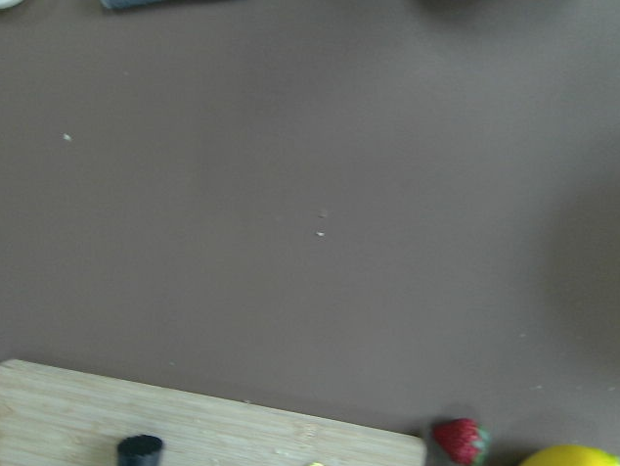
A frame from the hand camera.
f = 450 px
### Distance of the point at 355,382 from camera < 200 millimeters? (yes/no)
No.

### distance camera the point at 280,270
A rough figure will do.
Around 346 millimeters.

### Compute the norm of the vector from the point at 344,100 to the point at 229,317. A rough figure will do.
Around 188 millimeters, point to point.

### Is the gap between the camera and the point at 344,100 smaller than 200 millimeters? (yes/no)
No.

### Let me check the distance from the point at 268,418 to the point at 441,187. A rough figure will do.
About 212 millimeters apart.

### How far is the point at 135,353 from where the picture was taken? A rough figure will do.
Looks like 353 millimeters.

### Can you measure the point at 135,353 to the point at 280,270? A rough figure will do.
The distance is about 131 millimeters.

